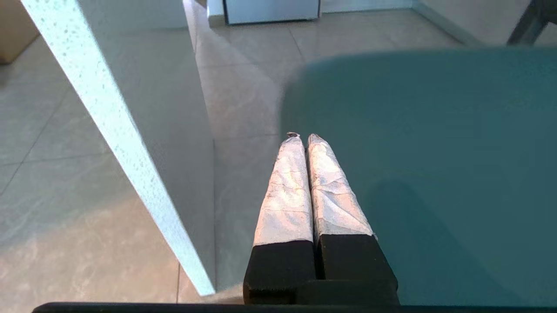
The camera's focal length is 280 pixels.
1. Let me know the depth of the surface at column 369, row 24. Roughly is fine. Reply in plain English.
The depth of the surface at column 369, row 24 is 204 centimetres.
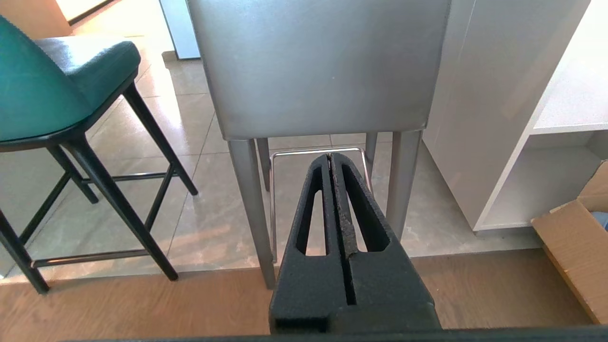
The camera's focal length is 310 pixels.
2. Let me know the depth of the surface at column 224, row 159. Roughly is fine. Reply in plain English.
The depth of the surface at column 224, row 159 is 140 centimetres.
